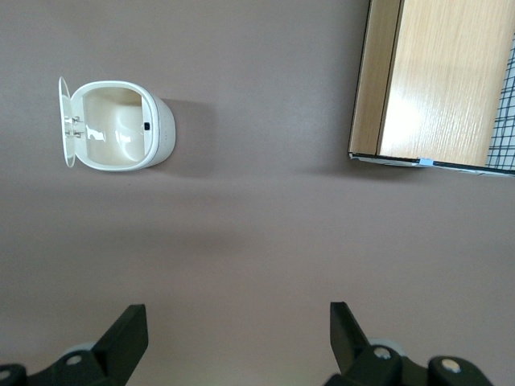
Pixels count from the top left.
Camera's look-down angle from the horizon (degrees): 80
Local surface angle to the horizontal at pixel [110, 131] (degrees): 90
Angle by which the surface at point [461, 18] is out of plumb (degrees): 89
